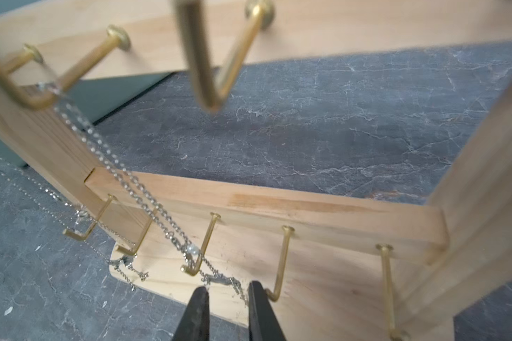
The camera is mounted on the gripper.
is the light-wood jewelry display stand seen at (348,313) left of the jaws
no

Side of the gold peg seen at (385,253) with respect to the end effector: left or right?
That's right.

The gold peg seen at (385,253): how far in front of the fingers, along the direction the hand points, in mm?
Close to 13 mm.

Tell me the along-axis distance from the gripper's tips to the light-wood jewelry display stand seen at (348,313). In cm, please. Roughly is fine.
3 cm ahead.

